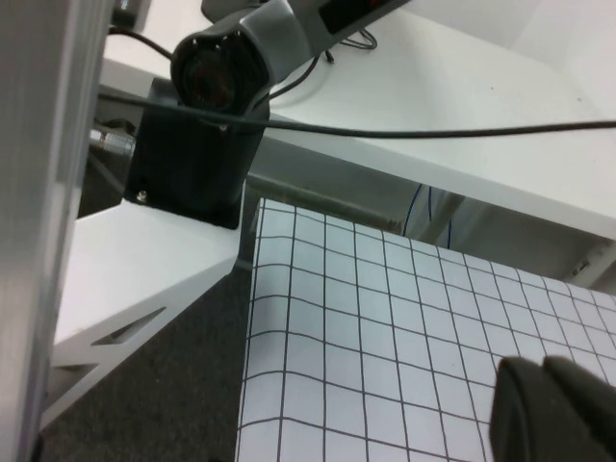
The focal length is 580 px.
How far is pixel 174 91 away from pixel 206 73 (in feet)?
0.136

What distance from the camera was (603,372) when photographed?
2.240 feet

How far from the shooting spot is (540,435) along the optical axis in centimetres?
8.4

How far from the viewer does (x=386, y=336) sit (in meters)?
0.619

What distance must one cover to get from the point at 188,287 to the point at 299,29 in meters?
0.220

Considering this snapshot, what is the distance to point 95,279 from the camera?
441 mm

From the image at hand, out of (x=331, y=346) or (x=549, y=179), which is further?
(x=549, y=179)

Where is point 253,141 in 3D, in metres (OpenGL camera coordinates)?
(-0.037, 0.077, -0.463)

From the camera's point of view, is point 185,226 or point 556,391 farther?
point 185,226

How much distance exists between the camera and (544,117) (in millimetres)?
1004

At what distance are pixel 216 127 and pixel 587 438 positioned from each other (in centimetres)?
38.6

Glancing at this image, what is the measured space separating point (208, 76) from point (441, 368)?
383 mm

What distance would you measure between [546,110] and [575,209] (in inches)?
11.52

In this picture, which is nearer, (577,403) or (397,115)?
(577,403)

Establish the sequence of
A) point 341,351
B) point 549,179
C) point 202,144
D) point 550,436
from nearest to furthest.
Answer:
point 550,436 < point 202,144 < point 341,351 < point 549,179

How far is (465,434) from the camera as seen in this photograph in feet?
1.820

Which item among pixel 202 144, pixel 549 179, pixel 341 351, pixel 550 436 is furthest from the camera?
pixel 549 179

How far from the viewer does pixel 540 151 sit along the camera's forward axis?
2.959ft

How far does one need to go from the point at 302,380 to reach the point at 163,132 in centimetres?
25.8

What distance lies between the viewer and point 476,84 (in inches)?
40.27

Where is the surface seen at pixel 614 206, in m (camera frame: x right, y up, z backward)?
(0.452, 0.045, -0.845)

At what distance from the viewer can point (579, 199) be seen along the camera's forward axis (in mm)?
826

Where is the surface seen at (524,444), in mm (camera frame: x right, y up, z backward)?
(33, -31, -87)
